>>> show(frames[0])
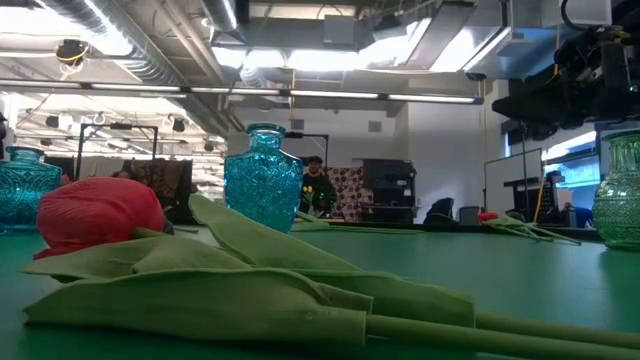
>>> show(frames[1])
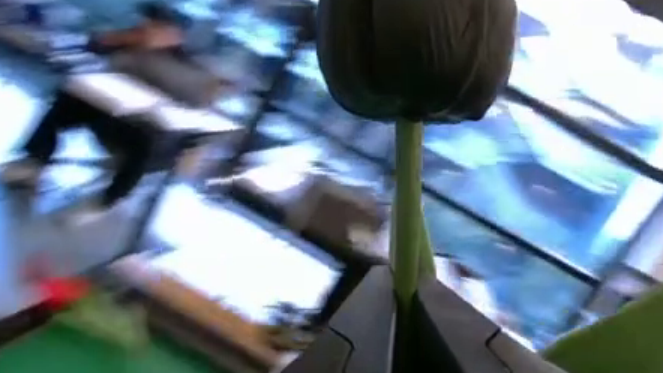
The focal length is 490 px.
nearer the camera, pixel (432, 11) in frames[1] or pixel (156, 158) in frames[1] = pixel (432, 11) in frames[1]
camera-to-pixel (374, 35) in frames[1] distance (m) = 0.09
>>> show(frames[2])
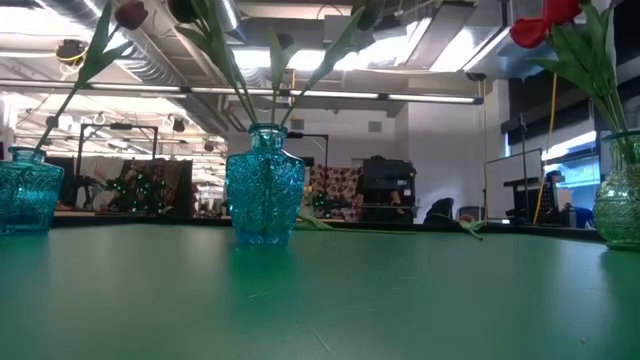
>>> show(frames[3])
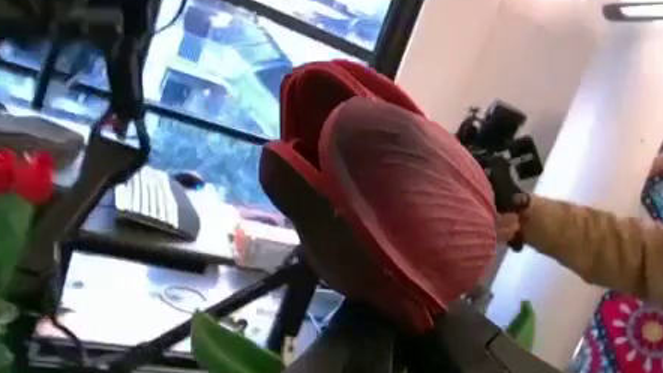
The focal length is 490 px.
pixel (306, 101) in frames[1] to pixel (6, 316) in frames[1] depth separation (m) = 2.67
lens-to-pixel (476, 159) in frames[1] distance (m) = 3.38
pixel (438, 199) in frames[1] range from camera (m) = 3.47
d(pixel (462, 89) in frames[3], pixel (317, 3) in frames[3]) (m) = 1.14
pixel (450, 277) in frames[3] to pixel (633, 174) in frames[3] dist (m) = 3.33
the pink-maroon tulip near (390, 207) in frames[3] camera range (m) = 0.08
